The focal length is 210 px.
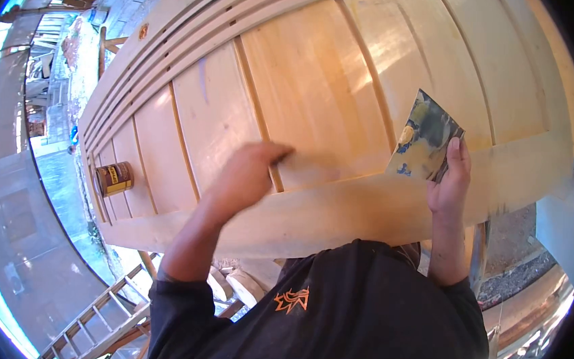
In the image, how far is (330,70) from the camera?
0.310 metres

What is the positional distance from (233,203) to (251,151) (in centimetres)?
6.9

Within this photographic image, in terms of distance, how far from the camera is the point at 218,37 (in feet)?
1.161

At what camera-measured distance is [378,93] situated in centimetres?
29.6

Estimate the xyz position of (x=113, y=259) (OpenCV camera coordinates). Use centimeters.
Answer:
(-420.5, 197.6, 348.5)

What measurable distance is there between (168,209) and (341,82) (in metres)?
0.534

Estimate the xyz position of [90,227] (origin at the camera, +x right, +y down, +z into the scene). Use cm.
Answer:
(-486.3, 120.8, 332.0)

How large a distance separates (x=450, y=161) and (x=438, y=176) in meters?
0.035

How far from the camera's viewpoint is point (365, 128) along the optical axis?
31.5 cm

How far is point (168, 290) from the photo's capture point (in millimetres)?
227

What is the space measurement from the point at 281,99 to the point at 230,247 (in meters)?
0.339

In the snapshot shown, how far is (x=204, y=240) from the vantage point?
237 millimetres

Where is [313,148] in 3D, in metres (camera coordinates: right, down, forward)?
(0.045, -0.053, 0.352)

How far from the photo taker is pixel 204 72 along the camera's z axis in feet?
1.290

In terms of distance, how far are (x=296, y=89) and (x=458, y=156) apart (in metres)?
0.280

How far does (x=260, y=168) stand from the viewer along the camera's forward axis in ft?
0.831

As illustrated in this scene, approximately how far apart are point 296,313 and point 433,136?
27.4 cm

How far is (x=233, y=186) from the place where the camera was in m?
0.237
